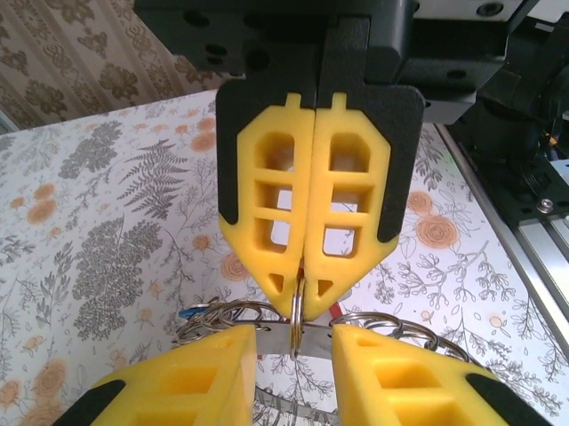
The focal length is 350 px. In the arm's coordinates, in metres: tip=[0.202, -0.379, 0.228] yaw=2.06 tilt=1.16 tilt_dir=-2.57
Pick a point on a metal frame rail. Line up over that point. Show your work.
Metal frame rail: pixel (533, 240)
Going straight down, the gripper lands: below the picture
Offset right in the picture ≈ 0.190 m
Offset up in the picture ≈ 0.153 m
Picture right, in the arm's axes = (cos(yaw), sin(yaw)) = (cos(2.06), sin(2.06)) = (-0.470, 0.883)
Picture up, in the arm's axes = (-sin(yaw), cos(yaw)) = (-0.883, -0.470)
Move = offset right × picture right + offset up × picture up = 0.190 × (-0.470, 0.883) + 0.153 × (-0.883, -0.470) = (-0.224, 0.096) m
Target = tip + move = (0.202, -0.379) + (-0.224, 0.096) = (-0.022, -0.283) m
Length of the move = √((-0.224)² + 0.096²) = 0.244 m
Lined up before the move (within 0.02 m)? 0.244 ≥ 0.02, so no
